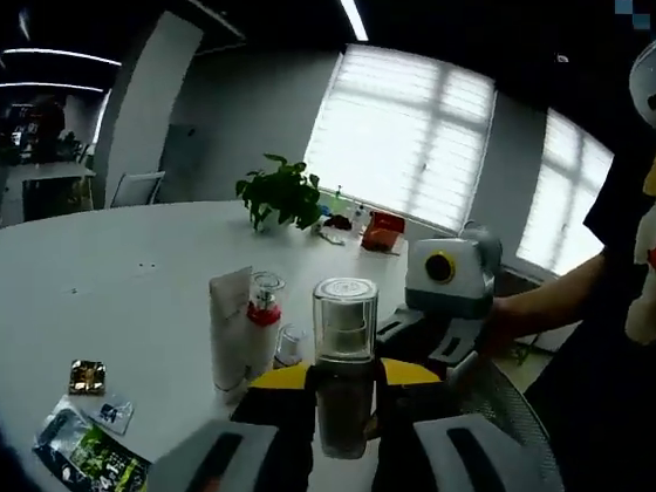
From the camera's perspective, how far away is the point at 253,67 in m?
2.486

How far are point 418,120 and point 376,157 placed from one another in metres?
0.611

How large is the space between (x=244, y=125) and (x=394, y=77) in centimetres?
181.2

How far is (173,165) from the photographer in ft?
9.761

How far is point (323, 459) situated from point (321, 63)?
10.314 feet

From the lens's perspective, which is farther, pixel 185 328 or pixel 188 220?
pixel 188 220

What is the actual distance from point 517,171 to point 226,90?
3599 mm

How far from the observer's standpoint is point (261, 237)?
992mm

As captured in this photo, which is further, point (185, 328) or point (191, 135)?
point (191, 135)

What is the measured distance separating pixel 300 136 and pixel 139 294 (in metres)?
2.463

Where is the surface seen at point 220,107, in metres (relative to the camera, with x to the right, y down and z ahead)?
(-1.424, -1.814, 2.663)

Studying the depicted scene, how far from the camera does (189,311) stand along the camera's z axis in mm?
414

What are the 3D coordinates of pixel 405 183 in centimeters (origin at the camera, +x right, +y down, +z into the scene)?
(77.0, -62.6, 232.6)

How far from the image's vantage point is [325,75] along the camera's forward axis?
2.314 meters

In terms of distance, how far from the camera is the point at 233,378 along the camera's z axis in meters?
0.251

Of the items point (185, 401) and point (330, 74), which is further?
point (330, 74)

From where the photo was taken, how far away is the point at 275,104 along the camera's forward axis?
2496mm

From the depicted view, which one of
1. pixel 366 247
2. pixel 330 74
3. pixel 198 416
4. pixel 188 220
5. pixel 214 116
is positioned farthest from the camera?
pixel 214 116

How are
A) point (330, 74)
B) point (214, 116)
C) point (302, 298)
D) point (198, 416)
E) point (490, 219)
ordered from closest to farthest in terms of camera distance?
point (198, 416) → point (302, 298) → point (490, 219) → point (330, 74) → point (214, 116)

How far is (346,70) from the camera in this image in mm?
2276

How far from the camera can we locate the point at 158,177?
44.88 inches

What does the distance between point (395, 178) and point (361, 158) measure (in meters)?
0.401

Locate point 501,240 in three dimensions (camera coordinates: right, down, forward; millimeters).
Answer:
(1761, -60, 2067)
